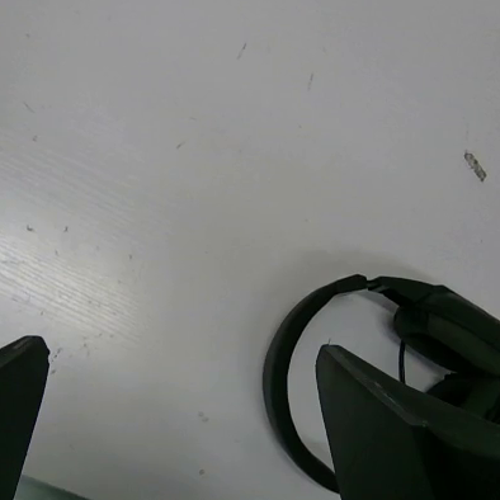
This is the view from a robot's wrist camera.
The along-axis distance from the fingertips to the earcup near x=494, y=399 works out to 9 centimetres.
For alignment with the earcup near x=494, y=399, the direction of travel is right.
